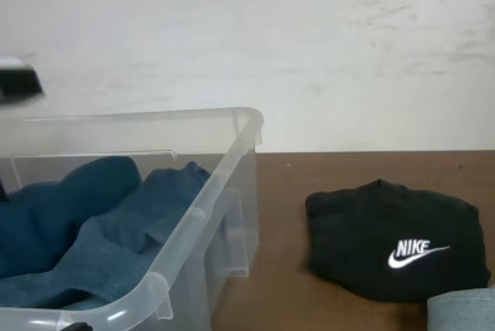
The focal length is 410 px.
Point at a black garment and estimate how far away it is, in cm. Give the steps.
Pixel: (393, 234)
Opposite edges: (311, 245), (481, 237)
Size in pixels = sqrt((481 - 311)^2 + (245 - 237)^2) = 170 px
Actual size: about 15.3 cm
Distance from the camera = focal length * actual size / size in pixels = 410 * 15.3 / 170 = 36.9 cm
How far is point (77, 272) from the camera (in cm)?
22.9
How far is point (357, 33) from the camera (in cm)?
52.4
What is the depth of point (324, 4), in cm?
51.2
